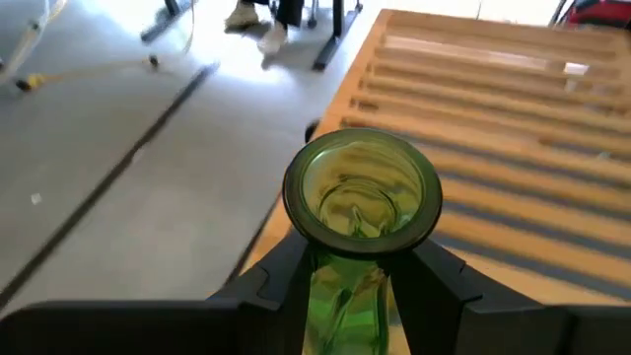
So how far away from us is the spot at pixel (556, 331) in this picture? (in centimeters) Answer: about 4 cm
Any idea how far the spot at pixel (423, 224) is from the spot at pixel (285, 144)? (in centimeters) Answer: about 159 cm
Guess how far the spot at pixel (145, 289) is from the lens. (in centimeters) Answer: about 123 cm
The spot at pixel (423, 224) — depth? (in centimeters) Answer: about 7 cm
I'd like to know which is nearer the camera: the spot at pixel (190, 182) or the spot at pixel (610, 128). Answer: the spot at pixel (610, 128)
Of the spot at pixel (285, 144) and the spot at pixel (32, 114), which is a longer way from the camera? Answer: the spot at pixel (32, 114)
